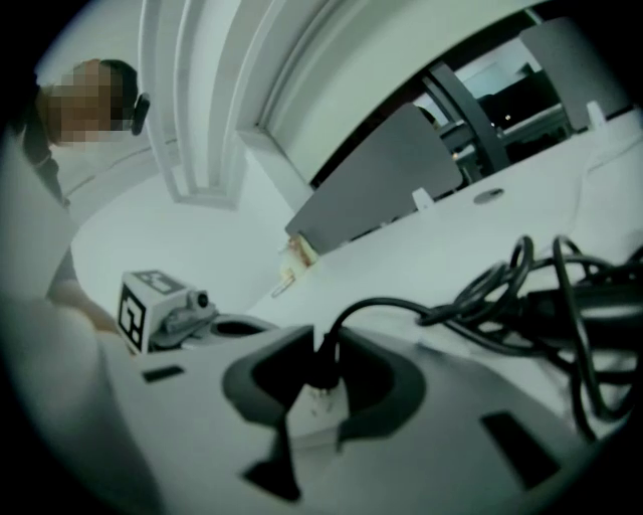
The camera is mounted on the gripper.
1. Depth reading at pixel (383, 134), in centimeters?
It's 32.1 centimetres away.
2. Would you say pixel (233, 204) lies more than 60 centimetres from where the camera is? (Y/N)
Y
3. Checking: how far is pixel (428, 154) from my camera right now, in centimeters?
Its depth is about 28.7 centimetres.
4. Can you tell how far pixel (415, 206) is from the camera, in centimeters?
It's roughly 38.3 centimetres from the lens.
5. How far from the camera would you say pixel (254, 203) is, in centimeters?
Roughly 111.6 centimetres from the viewpoint.
